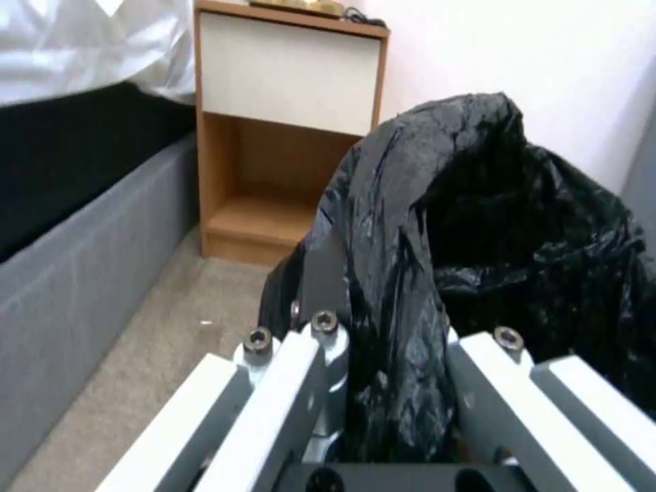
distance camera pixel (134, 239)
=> 63.6 centimetres
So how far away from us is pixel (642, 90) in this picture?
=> 96.1 centimetres
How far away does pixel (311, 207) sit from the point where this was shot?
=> 97.6 centimetres
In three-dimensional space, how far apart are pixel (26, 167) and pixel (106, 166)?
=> 16.3 centimetres
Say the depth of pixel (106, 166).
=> 58.9 centimetres
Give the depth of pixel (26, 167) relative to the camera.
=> 42.8 centimetres
